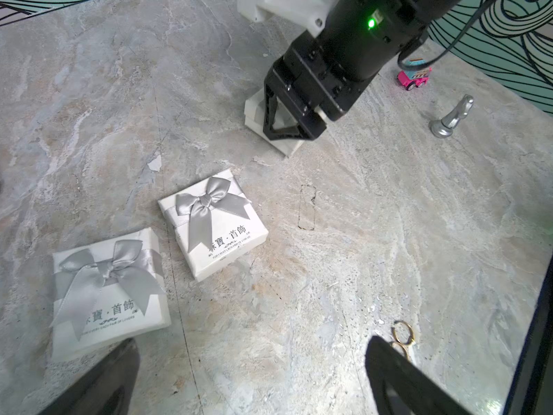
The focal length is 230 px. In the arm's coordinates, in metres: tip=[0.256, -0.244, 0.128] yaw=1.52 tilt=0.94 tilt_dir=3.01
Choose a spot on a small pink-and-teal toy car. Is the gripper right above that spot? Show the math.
Small pink-and-teal toy car: pixel (414, 76)
Spot straight below the gripper: (238, 339)
Error right in the image ≈ 0.265 m
Error up in the image ≈ 0.340 m
Image right, in the arm's axes = (cos(yaw), sin(yaw)) = (cos(1.52), sin(1.52)) = (0.051, 0.999)
Image up, in the arm's axes = (-sin(yaw), cos(yaw)) = (-0.999, 0.051)
Move = error right × image right + error up × image up = 0.265 × (0.051, 0.999) + 0.340 × (-0.999, 0.051) = (-0.326, 0.282) m
Target = tip + move = (0.256, -0.244) + (-0.326, 0.282) = (-0.070, 0.038) m
Length of the move = √((-0.326)² + 0.282²) = 0.431 m
Lined up (within 0.02 m)? 0.431 ≥ 0.02, so no
